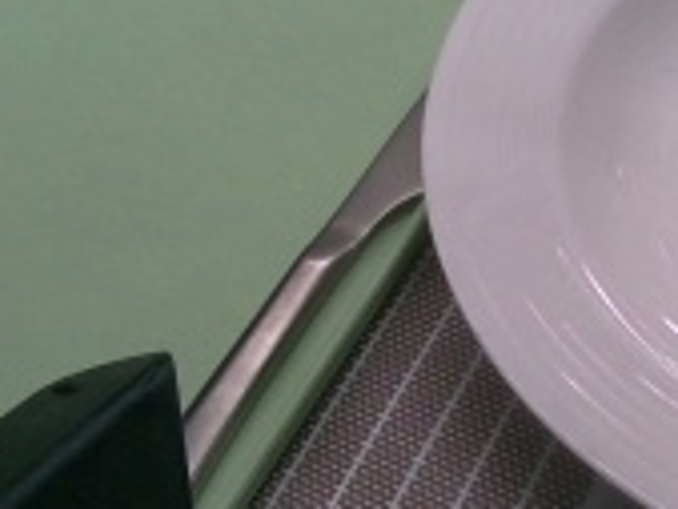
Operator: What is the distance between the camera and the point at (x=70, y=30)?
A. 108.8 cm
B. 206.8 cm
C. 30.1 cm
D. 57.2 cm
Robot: C. 30.1 cm
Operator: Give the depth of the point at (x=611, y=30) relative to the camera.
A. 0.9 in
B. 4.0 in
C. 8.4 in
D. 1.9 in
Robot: C. 8.4 in
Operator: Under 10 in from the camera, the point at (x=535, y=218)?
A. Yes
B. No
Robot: A. Yes
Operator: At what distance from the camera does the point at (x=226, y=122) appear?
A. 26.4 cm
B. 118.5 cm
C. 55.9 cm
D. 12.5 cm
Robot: A. 26.4 cm
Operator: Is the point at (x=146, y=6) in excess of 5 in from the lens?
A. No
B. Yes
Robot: B. Yes
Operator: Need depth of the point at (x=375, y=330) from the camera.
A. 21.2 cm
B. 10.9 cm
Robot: A. 21.2 cm
